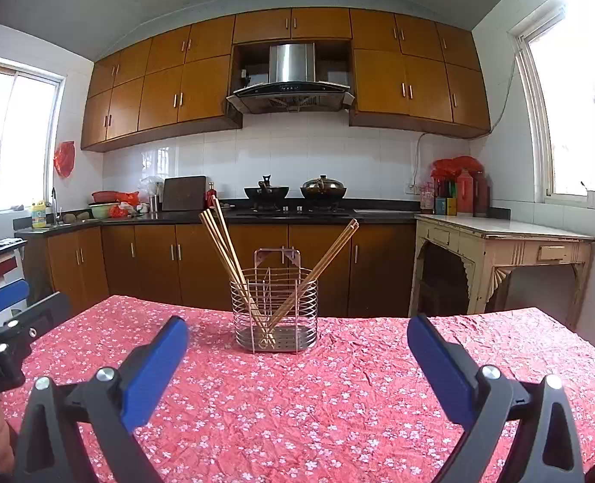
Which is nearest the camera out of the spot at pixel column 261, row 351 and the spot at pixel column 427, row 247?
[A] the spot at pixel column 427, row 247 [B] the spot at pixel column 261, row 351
B
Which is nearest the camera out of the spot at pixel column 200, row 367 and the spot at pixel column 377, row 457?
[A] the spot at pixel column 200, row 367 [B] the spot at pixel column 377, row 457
B
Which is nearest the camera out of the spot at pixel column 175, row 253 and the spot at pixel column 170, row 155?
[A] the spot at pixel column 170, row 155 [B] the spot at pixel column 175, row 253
B
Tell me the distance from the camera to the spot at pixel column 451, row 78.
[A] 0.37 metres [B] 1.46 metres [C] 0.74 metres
B
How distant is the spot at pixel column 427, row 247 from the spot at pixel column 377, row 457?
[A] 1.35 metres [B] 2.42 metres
A
